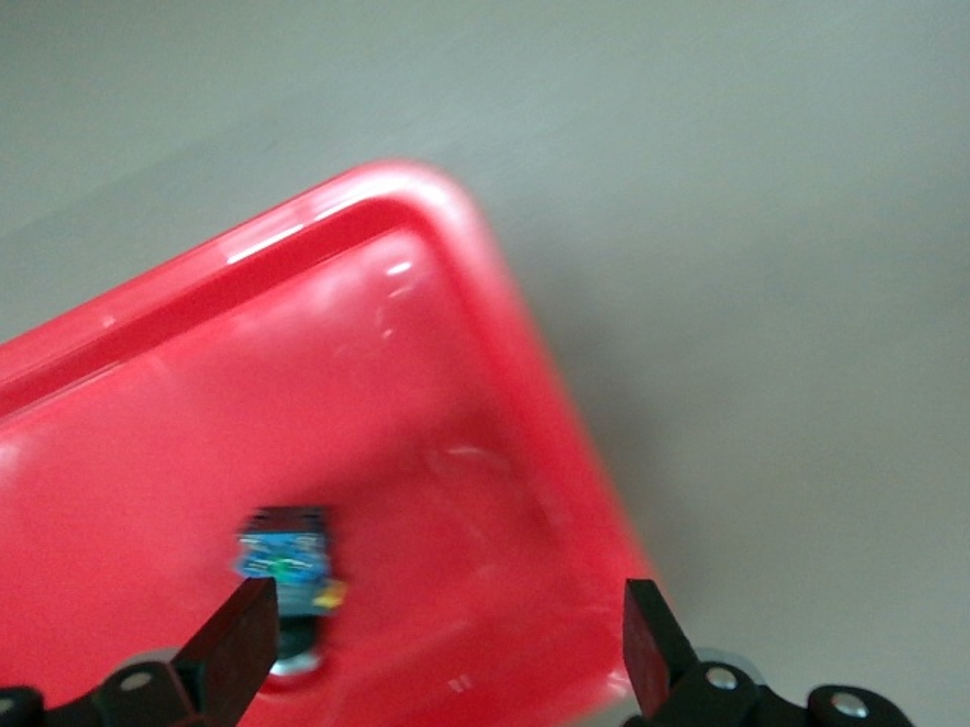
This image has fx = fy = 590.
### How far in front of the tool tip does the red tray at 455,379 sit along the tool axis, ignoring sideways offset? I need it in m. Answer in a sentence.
Along the tool axis, the red tray at 455,379 sits beyond the tool tip by 0.112 metres.

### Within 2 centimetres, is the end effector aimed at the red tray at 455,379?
no

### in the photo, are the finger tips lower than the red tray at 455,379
Yes.

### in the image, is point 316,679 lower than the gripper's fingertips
Yes.

